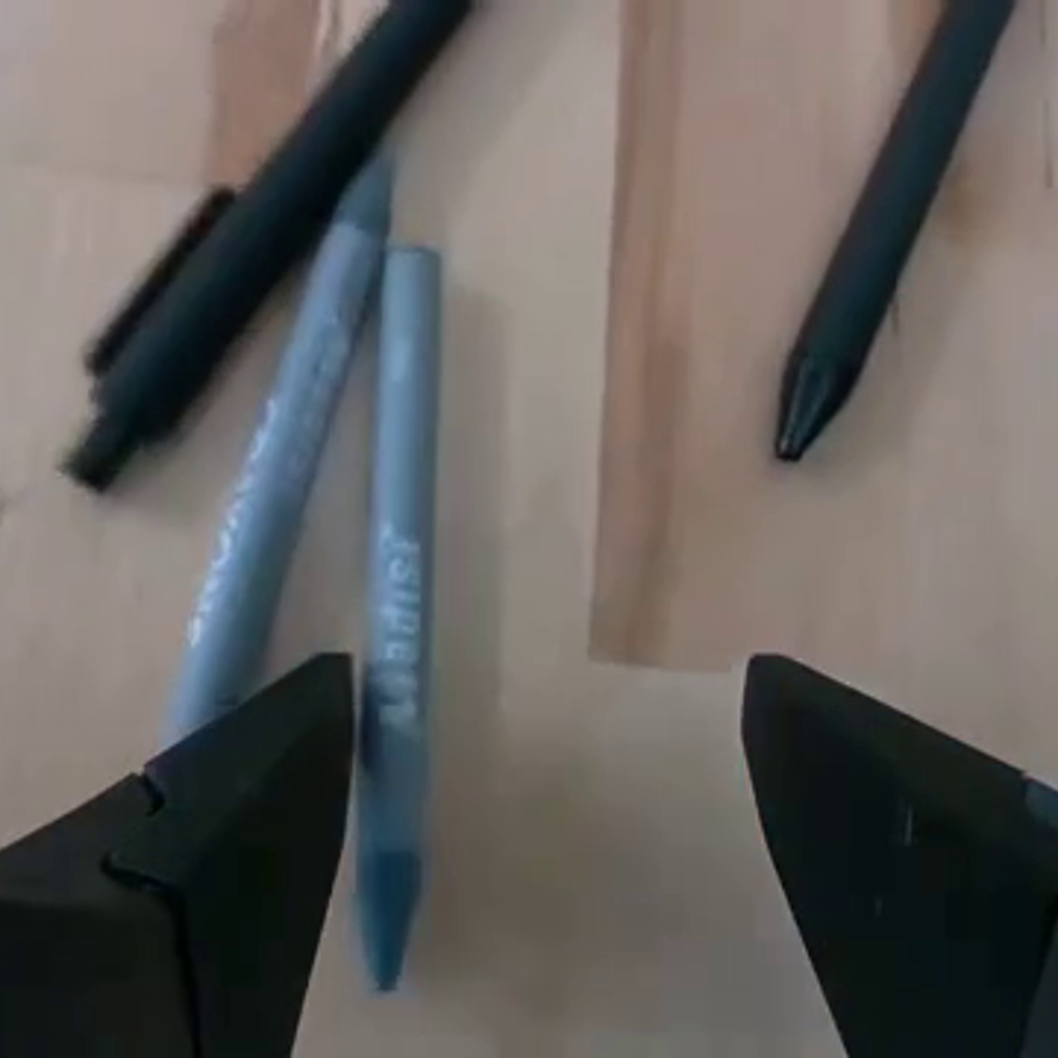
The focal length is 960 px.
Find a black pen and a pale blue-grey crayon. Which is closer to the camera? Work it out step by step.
Black pen: at (856, 295), depth ≈ 13.4 cm
Pale blue-grey crayon: at (392, 794), depth ≈ 10.9 cm
Depths: 10.9 < 13.4
Answer: pale blue-grey crayon
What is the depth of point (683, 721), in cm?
12.3
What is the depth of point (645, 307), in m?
0.134
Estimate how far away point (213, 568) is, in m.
0.115
